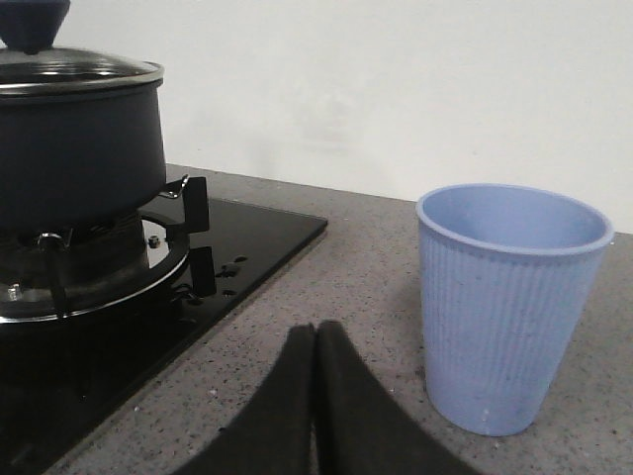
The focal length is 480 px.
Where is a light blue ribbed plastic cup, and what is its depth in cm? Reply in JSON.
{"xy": [510, 254], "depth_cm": 18.5}
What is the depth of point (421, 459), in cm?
6.3
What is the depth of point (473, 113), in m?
0.48
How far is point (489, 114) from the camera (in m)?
0.47
